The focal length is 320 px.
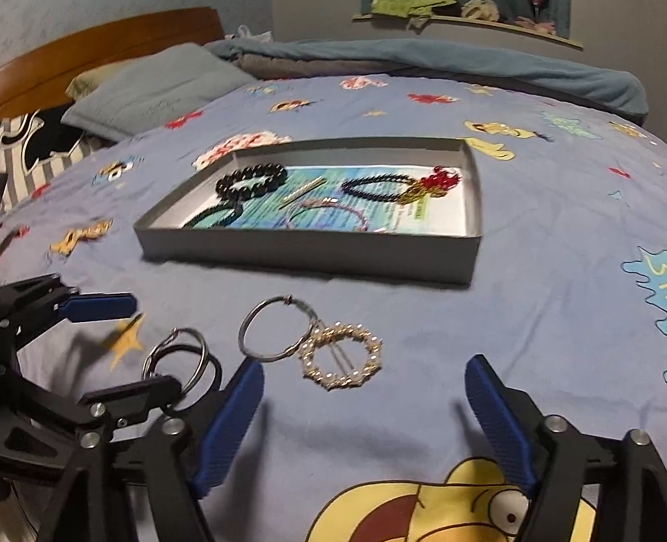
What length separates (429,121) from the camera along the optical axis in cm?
49.6

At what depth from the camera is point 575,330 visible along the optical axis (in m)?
0.141

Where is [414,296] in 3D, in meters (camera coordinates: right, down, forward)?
(0.048, 0.015, 0.183)

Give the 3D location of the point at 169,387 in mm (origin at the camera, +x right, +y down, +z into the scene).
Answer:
(-82, 56, 134)

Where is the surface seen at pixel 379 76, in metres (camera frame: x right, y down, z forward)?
(0.144, -0.675, 0.947)

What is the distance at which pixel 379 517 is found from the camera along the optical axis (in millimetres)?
91

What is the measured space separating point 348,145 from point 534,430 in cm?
33.6

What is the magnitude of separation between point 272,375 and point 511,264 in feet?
0.547

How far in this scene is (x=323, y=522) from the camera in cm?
9.4

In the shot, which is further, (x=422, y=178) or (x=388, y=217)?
(x=422, y=178)

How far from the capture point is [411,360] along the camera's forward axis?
14.8 centimetres

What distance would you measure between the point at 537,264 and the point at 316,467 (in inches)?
7.40

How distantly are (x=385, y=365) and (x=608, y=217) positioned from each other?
27.6cm

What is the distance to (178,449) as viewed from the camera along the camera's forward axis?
0.065 metres

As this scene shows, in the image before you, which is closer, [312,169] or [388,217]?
[388,217]

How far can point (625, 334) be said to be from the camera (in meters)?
0.130

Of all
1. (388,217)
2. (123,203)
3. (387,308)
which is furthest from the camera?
(123,203)

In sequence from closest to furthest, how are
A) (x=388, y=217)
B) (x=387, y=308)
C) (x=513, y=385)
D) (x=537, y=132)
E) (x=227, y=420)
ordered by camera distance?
(x=227, y=420)
(x=513, y=385)
(x=387, y=308)
(x=388, y=217)
(x=537, y=132)

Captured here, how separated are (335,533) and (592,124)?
0.892 metres

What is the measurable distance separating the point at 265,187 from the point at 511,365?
28.8 cm

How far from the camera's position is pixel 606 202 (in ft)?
0.801

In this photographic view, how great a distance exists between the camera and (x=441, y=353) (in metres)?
0.149
